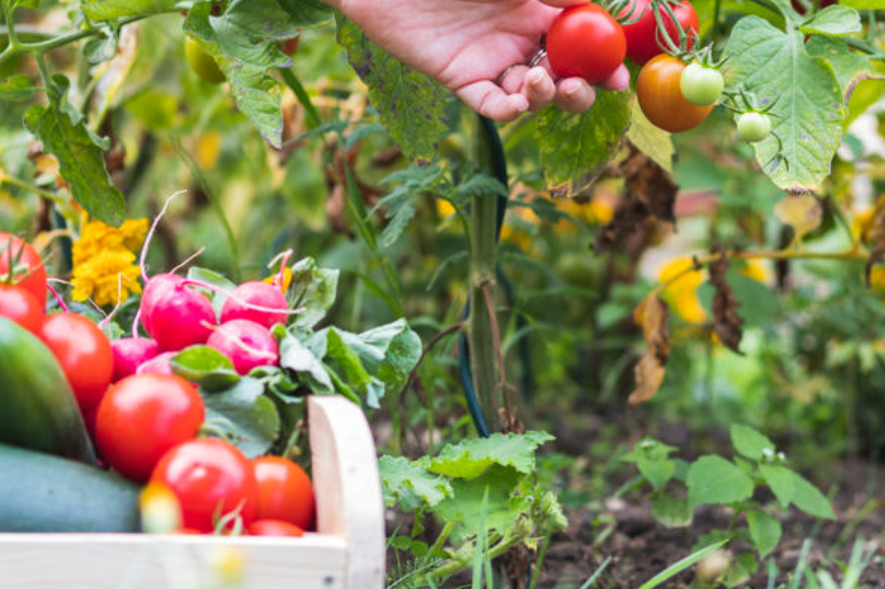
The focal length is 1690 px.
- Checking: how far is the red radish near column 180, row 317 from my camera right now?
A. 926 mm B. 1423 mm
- A.
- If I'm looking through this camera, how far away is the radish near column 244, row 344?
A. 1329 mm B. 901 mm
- B.
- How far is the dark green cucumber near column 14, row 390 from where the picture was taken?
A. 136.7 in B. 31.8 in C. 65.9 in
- B.
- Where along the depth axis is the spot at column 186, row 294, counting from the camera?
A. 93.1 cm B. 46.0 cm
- A.
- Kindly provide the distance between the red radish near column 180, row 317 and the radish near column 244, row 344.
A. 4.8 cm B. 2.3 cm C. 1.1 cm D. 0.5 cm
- A.
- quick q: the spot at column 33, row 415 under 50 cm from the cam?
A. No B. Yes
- A.
